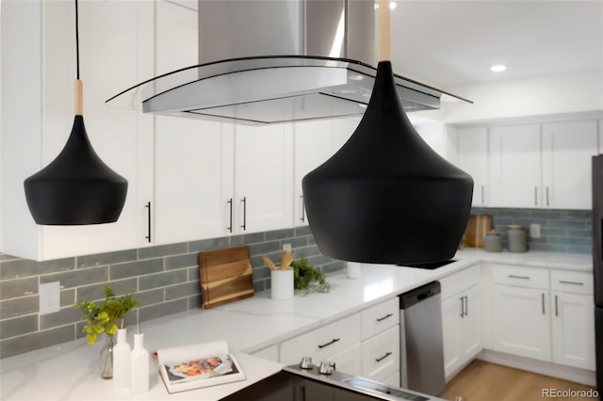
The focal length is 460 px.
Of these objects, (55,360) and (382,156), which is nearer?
(382,156)

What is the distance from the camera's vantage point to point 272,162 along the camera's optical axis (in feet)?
8.32

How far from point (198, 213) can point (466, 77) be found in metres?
2.86

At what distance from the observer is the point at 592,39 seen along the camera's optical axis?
2.84 m

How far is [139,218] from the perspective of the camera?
188cm

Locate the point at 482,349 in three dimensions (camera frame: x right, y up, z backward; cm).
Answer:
(166, -137, -421)

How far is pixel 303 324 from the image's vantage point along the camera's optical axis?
2201 mm

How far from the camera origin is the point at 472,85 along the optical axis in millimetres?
4176

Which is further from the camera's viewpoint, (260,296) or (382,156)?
(260,296)

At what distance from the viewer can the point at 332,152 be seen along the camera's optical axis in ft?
9.62

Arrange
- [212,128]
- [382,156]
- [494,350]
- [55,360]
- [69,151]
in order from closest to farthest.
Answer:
1. [382,156]
2. [69,151]
3. [55,360]
4. [212,128]
5. [494,350]

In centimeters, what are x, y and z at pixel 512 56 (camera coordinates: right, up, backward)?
(149, 102, -325)

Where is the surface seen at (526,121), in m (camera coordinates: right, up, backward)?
(2.03, 0.71, -4.13)

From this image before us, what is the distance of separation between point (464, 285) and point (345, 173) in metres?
3.66

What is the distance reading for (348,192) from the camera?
47 centimetres

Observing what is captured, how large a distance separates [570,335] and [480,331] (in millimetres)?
710

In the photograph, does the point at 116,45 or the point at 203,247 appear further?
the point at 203,247

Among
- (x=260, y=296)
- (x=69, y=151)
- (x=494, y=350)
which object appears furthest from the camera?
(x=494, y=350)

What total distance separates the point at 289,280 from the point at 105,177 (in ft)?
5.73

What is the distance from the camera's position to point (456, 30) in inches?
105

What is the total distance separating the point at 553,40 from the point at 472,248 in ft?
7.62

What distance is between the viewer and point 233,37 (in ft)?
3.77

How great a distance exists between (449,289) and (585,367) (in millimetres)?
1259
